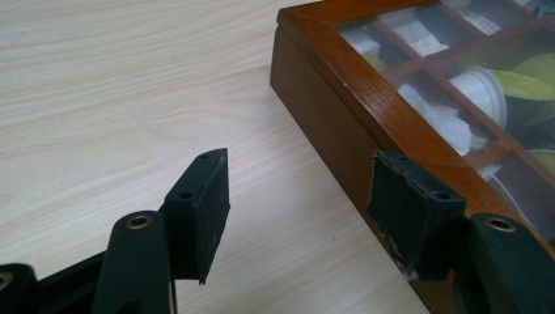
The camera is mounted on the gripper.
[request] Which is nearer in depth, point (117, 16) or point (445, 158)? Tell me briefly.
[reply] Point (445, 158), by the look of it.
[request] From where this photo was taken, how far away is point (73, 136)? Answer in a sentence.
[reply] That's 17.7cm.
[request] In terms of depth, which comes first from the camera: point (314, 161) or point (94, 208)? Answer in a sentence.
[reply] It looks like point (94, 208) is nearer.
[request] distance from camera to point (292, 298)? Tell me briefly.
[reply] Approximately 14.0cm.
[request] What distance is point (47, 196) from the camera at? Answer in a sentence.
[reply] The camera is 15.5cm from point (47, 196).
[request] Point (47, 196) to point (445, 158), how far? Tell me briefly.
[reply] ~20.3cm
